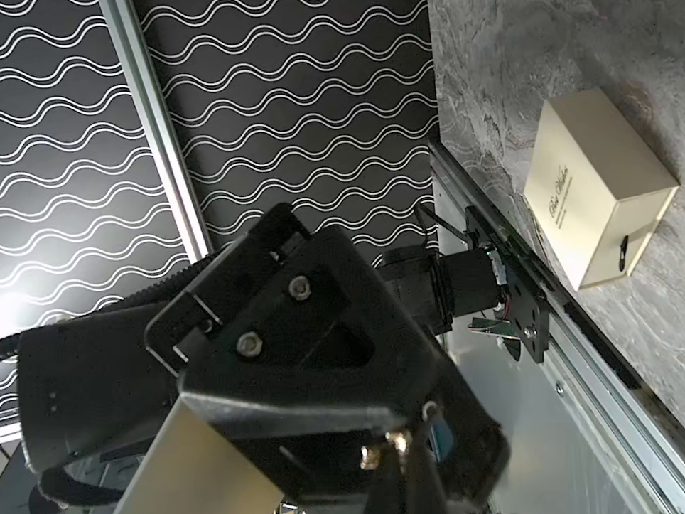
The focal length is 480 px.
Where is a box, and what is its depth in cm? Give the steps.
Location: (598, 184)
Opposite edges: (538, 129), (641, 254)
Size in the image = sqrt((641 - 538)^2 + (254 - 129)^2) = 162 px
Physical size: about 8.9 cm
Depth = focal length * physical size / size in the image = 480 * 8.9 / 162 = 26.4 cm
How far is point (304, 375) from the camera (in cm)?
13.1
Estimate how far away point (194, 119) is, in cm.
67.4
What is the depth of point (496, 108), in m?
0.46
